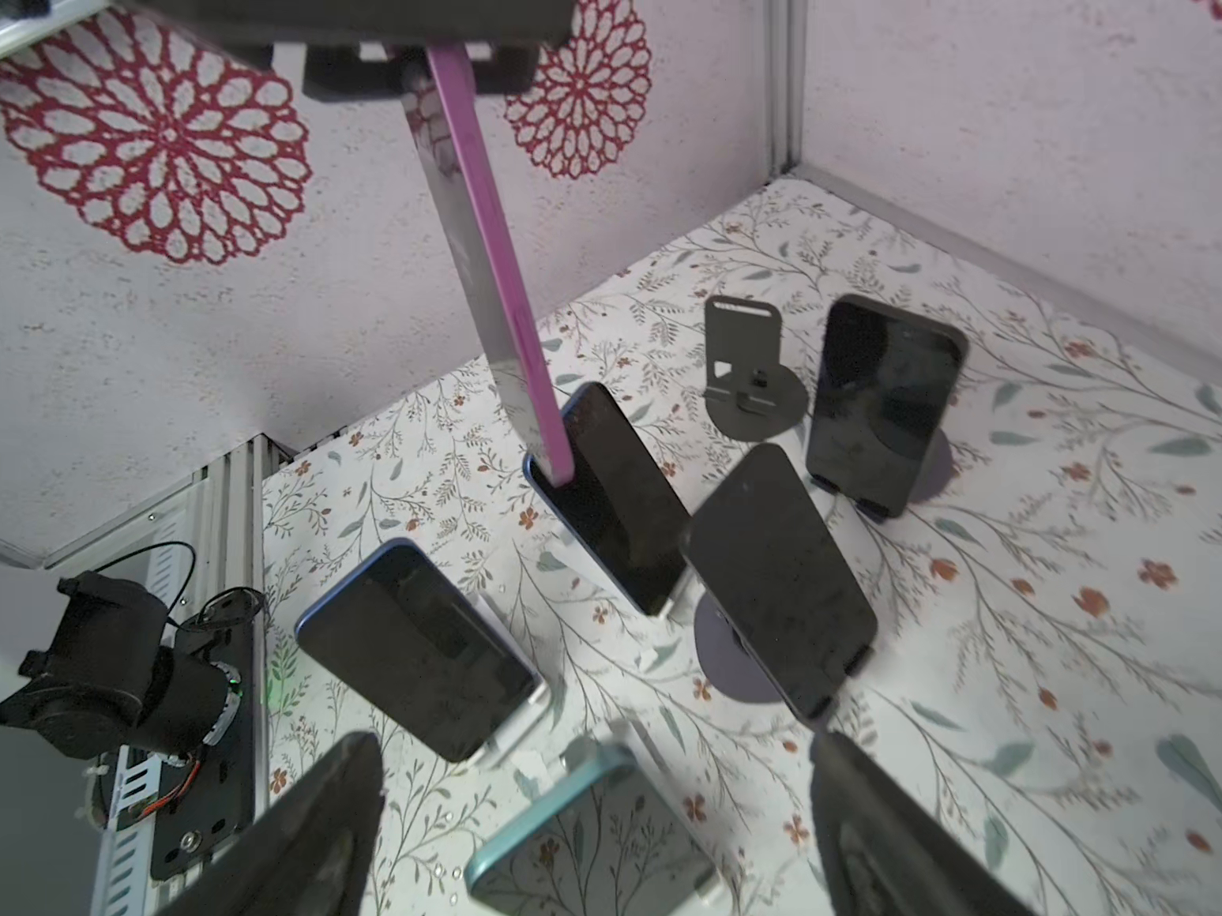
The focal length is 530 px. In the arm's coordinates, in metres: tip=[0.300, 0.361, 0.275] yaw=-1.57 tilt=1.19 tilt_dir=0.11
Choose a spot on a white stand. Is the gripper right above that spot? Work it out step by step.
White stand: at (706, 895)
Where the gripper would land: (720, 879)
Offset right in the picture ≈ -0.008 m
Offset up in the picture ≈ -0.006 m
Picture right, in the arm's axes = (cos(yaw), sin(yaw)) = (cos(-1.57), sin(-1.57)) = (0.001, -1.000)
Picture up, in the arm's axes = (-sin(yaw), cos(yaw)) = (1.000, 0.001)
Move = offset right × picture right + offset up × picture up = -0.008 × (0.001, -1.000) + (-0.006) × (1.000, 0.001) = (-0.006, 0.008) m
New position = tip + move = (0.300, 0.361) + (-0.006, 0.008) = (0.294, 0.369) m
Distance to move = √((-0.006)² + 0.008²) = 0.010 m
Lined up (within 0.02 m)? 0.010 < 0.02, so yes
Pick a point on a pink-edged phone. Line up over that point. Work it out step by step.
Pink-edged phone: at (477, 214)
Where the gripper would land: (720, 879)
Offset right in the picture ≈ -0.018 m
Offset up in the picture ≈ 0.114 m
Picture right, in the arm's axes = (cos(yaw), sin(yaw)) = (cos(-1.57), sin(-1.57)) = (0.001, -1.000)
Picture up, in the arm's axes = (-sin(yaw), cos(yaw)) = (1.000, 0.001)
Move = offset right × picture right + offset up × picture up = -0.018 × (0.001, -1.000) + 0.114 × (1.000, 0.001) = (0.114, 0.018) m
New position = tip + move = (0.300, 0.361) + (0.114, 0.018) = (0.414, 0.379) m
Distance to move = √(0.114² + 0.018²) = 0.115 m
Already lined up (within 0.02 m)? 0.115 ≥ 0.02, so no
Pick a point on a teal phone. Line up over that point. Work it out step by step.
Teal phone: at (584, 854)
Where the gripper would land: (720, 879)
Offset right in the picture ≈ -0.040 m
Offset up in the picture ≈ 0.001 m
Picture right, in the arm's axes = (cos(yaw), sin(yaw)) = (cos(-1.57), sin(-1.57)) = (0.001, -1.000)
Picture up, in the arm's axes = (-sin(yaw), cos(yaw)) = (1.000, 0.001)
Move = offset right × picture right + offset up × picture up = -0.040 × (0.001, -1.000) + 0.001 × (1.000, 0.001) = (0.001, 0.040) m
New position = tip + move = (0.300, 0.361) + (0.001, 0.040) = (0.301, 0.401) m
Distance to move = √(0.001² + 0.040²) = 0.040 m
Already lined up (within 0.02 m)? 0.040 ≥ 0.02, so no
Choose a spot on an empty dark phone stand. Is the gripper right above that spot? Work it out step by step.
Empty dark phone stand: at (747, 369)
Where the gripper would land: (720, 879)
Offset right in the picture ≈ 0.072 m
Offset up in the picture ≈ 0.288 m
Picture right, in the arm's axes = (cos(yaw), sin(yaw)) = (cos(-1.57), sin(-1.57)) = (0.001, -1.000)
Picture up, in the arm's axes = (-sin(yaw), cos(yaw)) = (1.000, 0.001)
Move = offset right × picture right + offset up × picture up = 0.072 × (0.001, -1.000) + 0.288 × (1.000, 0.001) = (0.288, -0.072) m
New position = tip + move = (0.300, 0.361) + (0.288, -0.072) = (0.588, 0.289) m
Distance to move = √(0.288² + (-0.072)²) = 0.297 m
Lined up (within 0.02 m)? 0.297 ≥ 0.02, so no
